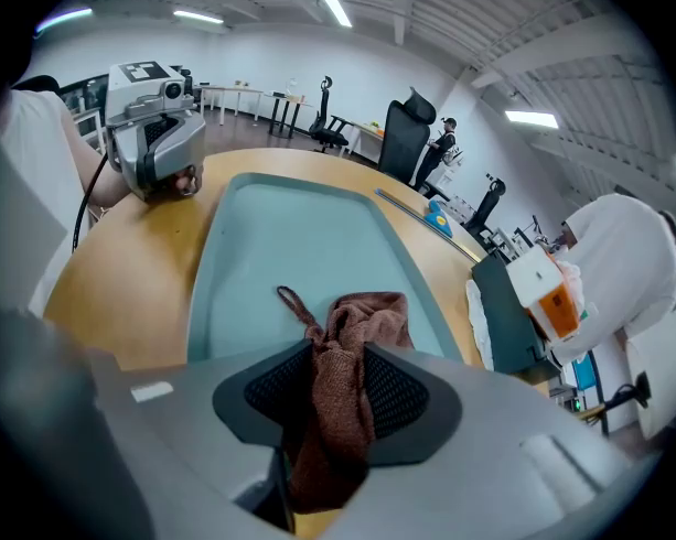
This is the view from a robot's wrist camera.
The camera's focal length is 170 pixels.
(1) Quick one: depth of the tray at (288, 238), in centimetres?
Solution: 18.2
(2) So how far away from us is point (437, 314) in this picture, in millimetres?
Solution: 185
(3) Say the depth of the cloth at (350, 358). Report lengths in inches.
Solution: 3.8
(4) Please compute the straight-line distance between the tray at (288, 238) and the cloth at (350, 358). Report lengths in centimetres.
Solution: 14.0
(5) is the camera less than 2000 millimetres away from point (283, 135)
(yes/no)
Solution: no
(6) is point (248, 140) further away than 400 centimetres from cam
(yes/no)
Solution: no
